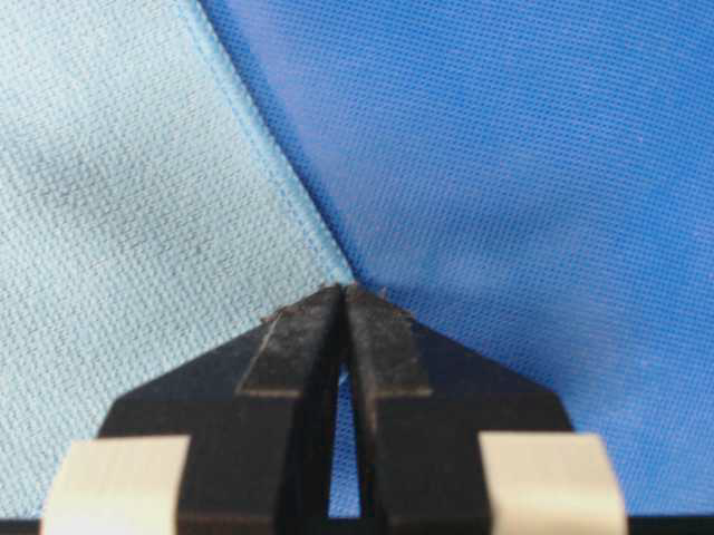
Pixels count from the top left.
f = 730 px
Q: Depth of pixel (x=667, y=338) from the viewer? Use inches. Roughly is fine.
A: ~6 in.
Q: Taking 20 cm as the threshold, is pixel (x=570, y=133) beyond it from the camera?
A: No.
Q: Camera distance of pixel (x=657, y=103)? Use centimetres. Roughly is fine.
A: ~14 cm.
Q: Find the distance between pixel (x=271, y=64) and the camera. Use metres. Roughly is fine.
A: ~0.14 m.
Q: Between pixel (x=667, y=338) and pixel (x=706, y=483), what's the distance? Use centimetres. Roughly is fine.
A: ~3 cm.
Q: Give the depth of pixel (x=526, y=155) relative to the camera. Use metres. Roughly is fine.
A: ~0.14 m.
